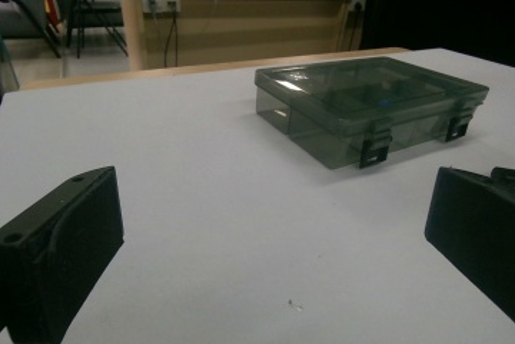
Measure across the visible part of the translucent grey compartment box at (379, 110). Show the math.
Physical size ≈ 21.2 cm
Endpoints: (269, 122), (483, 100)
Size in the image = √((483 − 269)² + (122 − 100)²) = 215 px
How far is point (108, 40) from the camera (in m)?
3.341
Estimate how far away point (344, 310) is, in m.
0.154
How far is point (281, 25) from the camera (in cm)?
169.8
